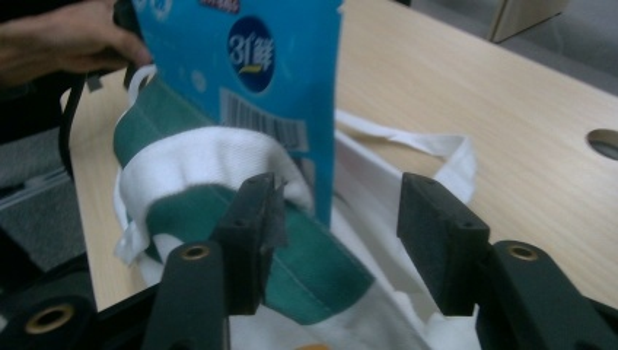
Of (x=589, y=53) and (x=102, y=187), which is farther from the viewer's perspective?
(x=589, y=53)

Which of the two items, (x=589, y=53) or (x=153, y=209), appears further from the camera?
(x=589, y=53)

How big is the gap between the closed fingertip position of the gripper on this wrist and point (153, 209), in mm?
96

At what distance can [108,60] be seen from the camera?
0.34m

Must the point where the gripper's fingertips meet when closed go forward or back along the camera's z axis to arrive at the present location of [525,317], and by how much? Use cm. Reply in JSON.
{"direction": "back", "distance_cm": 6.0}

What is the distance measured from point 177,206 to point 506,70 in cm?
45.4

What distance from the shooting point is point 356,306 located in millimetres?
137

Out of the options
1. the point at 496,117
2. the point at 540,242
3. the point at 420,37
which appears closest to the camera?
the point at 540,242

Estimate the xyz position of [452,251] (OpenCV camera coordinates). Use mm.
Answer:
(33, 18, 73)

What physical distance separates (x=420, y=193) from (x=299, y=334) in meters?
0.19

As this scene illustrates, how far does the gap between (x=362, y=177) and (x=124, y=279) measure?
0.785 feet

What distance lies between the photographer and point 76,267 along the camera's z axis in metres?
0.42

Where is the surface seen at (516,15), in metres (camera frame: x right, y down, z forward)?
(1.080, -0.827, 1.630)

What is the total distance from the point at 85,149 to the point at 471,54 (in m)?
0.54

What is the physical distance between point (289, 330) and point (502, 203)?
0.23 meters

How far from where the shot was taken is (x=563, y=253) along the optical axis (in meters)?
0.27

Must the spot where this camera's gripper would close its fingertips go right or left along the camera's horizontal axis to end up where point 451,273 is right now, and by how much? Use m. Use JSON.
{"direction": "right", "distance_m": 0.025}

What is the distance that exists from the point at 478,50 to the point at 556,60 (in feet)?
4.86

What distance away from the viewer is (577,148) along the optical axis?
330 mm

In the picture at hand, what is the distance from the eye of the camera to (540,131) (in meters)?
0.35

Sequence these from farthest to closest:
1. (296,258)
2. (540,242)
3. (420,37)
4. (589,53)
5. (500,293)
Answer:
(589,53) → (420,37) → (540,242) → (296,258) → (500,293)

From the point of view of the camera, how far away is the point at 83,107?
0.46 meters

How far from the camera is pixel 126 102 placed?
0.46 metres

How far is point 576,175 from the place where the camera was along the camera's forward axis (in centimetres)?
31.0

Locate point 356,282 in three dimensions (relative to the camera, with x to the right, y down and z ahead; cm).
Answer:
(2.1, 4.7, 13.9)

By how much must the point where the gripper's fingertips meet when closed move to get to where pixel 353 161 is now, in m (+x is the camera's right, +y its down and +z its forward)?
(0.034, -0.020, 0.192)

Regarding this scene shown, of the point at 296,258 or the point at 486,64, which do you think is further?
the point at 486,64
